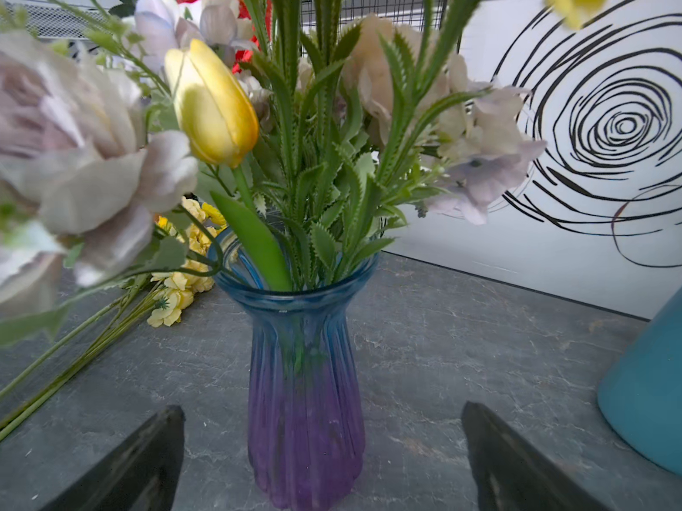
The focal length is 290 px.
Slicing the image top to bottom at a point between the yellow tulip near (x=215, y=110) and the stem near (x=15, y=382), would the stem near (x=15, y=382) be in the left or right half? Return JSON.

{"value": "left"}

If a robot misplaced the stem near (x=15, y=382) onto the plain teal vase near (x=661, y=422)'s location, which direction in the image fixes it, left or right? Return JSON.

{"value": "left"}

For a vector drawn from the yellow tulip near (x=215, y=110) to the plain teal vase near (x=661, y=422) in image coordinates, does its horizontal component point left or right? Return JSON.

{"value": "right"}

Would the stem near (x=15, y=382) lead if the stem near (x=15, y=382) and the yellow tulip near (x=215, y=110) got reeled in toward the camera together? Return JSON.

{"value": "no"}

